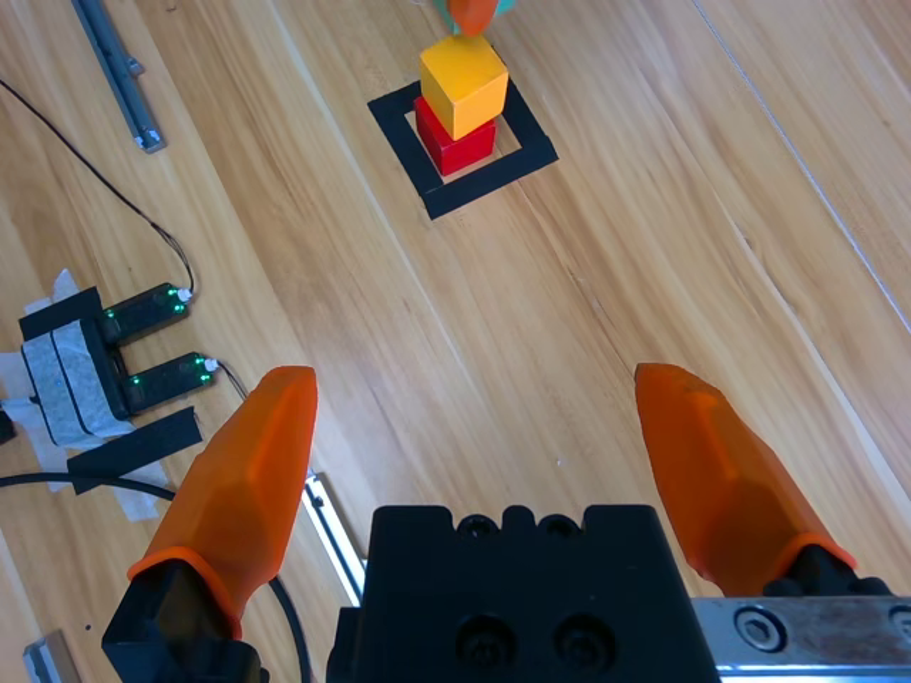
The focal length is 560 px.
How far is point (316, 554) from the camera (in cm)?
35.5
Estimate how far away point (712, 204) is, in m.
0.393
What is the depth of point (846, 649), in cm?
7.1
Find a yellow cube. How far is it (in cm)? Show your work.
Pixel: (463, 74)
Endpoints: (441, 43), (488, 120)
Size in the image = √((488 - 441)² + (120 - 43)²) = 90 px
Actual size ≈ 5.1 cm
Depth = focal length × actual size / size in the image = 560 × 5.1 / 90 = 31.7 cm
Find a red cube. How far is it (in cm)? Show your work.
Pixel: (450, 155)
Endpoints: (417, 131), (489, 155)
Size in the image = √((489 - 417)² + (155 - 131)²) = 76 px
Actual size ≈ 5.2 cm
Depth = focal length × actual size / size in the image = 560 × 5.2 / 76 = 38.3 cm
